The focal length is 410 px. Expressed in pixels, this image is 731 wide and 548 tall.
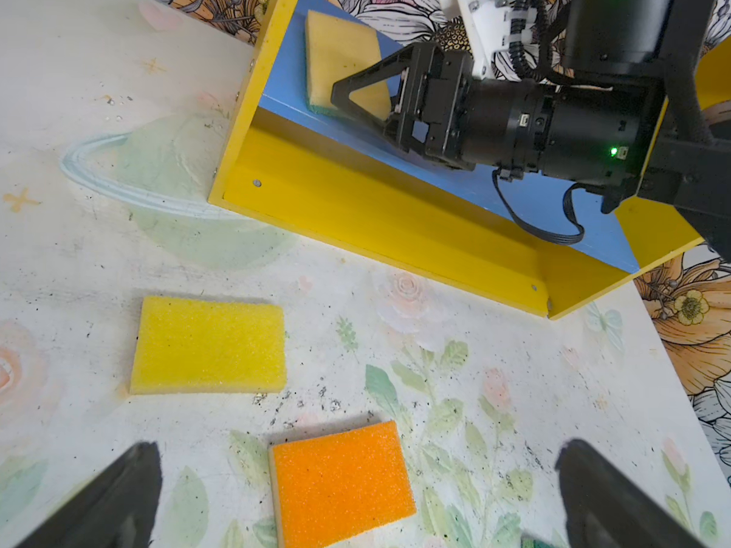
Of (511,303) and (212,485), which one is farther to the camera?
(511,303)

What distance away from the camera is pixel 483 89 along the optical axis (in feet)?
0.89

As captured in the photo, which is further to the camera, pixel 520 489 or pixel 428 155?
pixel 520 489

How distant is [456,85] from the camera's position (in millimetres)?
254

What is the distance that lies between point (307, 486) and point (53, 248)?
265 millimetres

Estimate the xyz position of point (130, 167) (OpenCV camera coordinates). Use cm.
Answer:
(-22.7, -9.7, 38.7)

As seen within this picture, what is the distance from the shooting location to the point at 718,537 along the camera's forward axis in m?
0.58

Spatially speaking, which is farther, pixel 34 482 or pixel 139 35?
pixel 139 35

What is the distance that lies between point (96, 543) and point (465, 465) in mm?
405

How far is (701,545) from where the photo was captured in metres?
0.07

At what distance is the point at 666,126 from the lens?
0.22 metres

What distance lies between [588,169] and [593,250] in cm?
26.2

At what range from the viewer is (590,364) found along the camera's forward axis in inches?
24.44

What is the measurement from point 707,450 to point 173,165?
0.85m

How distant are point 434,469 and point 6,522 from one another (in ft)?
1.05

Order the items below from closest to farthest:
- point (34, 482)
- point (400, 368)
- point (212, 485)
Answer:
point (34, 482), point (212, 485), point (400, 368)

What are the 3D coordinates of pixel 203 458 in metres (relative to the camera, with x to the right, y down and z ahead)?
(-0.120, 0.126, 0.316)

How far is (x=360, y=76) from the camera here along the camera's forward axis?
28.9 centimetres

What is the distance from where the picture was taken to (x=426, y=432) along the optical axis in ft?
1.39

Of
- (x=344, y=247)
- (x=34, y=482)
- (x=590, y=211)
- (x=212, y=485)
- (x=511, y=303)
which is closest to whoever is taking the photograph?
(x=34, y=482)

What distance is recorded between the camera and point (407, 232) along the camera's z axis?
1.731 feet

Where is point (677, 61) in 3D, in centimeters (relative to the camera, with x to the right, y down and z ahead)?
(16.3, -10.5, 20.7)

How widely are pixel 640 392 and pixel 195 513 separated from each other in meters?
0.64
